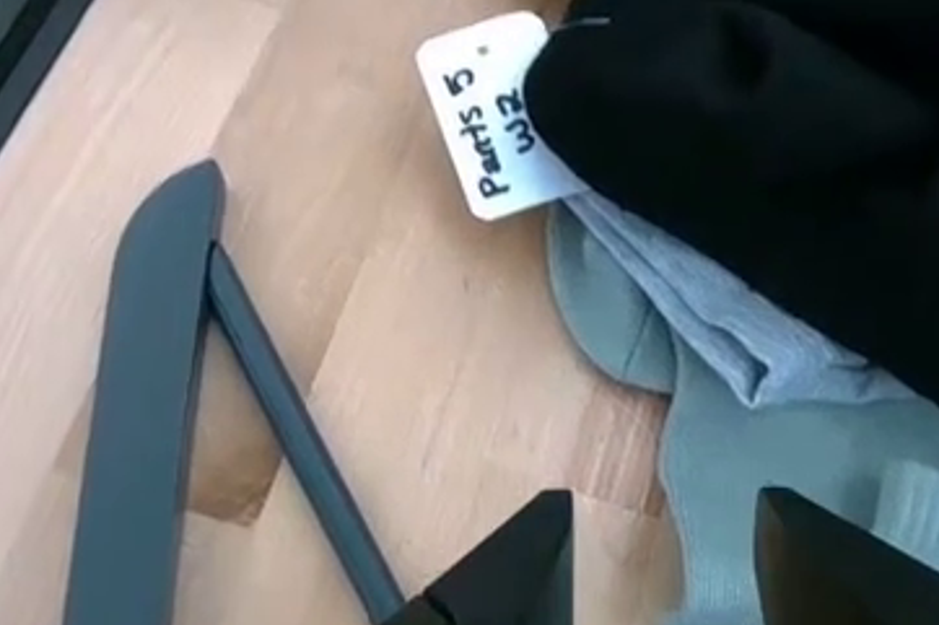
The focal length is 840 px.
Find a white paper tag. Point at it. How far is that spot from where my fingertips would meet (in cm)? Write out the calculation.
Where the fingertips would meet: pixel (659, 523), depth ≈ 10.9 cm
White paper tag: pixel (486, 117), depth ≈ 21.8 cm
Forward = object depth − fingertip depth = 21.8 − 10.9 = 10.9 cm
Right of the fingertips ≈ -3.4 cm
Down from the fingertips ≈ -8.7 cm
Distance = √(forward² + right² + down²) = √(10.9² + (-3.4)² + (-8.7)²) = 14.4 cm
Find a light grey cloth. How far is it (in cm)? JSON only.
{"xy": [787, 449], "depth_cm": 22.4}
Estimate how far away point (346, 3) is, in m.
0.244
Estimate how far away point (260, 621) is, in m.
0.191
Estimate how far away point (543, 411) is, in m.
0.221
